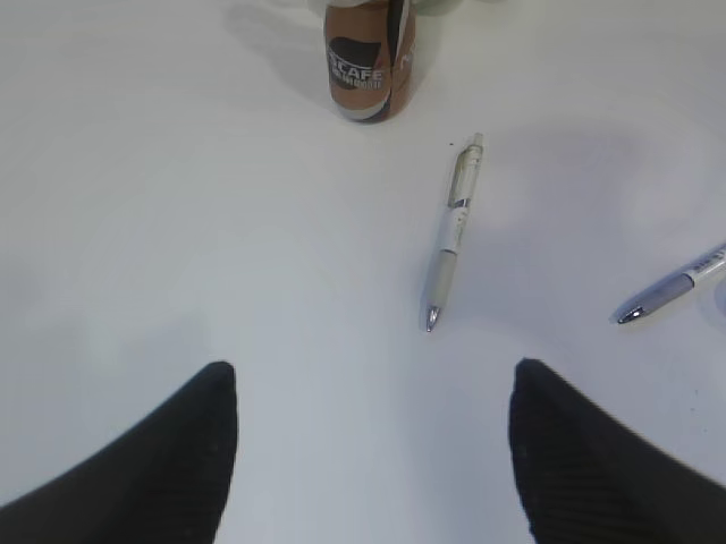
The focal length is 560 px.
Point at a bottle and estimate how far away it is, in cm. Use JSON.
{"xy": [369, 34], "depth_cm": 32.2}
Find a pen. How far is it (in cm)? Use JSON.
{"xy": [470, 158], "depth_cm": 38.7}
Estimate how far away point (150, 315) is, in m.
0.359
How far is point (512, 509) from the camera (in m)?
0.321
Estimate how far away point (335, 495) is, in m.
0.324
